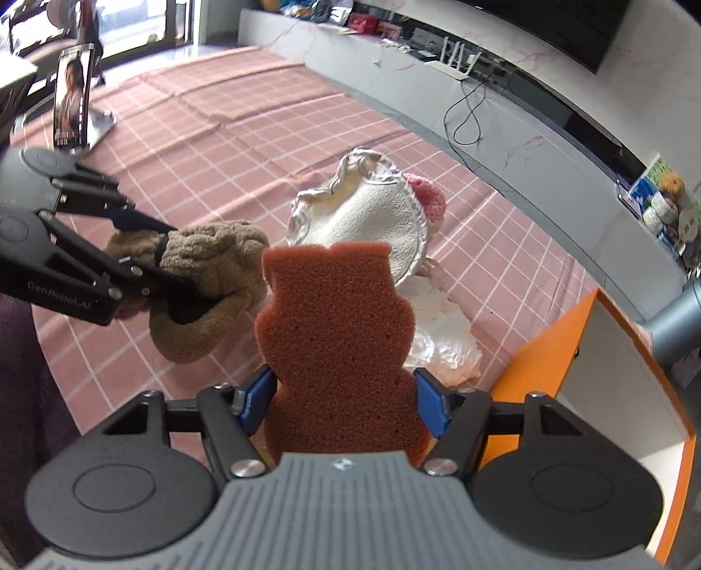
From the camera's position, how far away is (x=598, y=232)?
1.100m

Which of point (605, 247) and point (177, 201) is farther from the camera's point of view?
point (605, 247)

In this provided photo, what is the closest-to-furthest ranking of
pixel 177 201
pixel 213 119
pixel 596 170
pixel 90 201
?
pixel 90 201
pixel 177 201
pixel 213 119
pixel 596 170

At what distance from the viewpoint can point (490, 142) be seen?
4.128 feet

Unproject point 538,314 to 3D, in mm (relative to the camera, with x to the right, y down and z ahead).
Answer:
(226, 23, 338)

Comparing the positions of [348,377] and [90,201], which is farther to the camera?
[90,201]

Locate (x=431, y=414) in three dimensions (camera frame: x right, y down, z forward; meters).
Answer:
(0.029, 0.040, 0.102)

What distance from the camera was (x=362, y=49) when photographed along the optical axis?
136.4cm

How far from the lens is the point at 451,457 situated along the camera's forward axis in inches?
2.38

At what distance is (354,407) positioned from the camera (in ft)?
0.388

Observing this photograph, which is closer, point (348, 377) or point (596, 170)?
point (348, 377)

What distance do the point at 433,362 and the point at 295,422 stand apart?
0.476ft

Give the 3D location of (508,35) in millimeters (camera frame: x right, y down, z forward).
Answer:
(778, -1236, 1046)

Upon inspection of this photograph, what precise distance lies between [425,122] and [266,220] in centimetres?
141.2

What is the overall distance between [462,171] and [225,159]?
13.91 inches

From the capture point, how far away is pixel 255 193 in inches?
13.58

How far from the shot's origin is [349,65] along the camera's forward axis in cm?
147.5

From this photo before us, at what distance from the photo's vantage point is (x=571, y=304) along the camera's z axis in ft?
1.195

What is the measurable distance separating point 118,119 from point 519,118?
1.402 metres

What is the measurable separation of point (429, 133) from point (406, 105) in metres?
0.199

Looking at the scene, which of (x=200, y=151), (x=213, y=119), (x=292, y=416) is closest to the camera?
(x=292, y=416)

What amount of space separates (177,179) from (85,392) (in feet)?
0.861

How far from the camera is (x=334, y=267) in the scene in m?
0.133
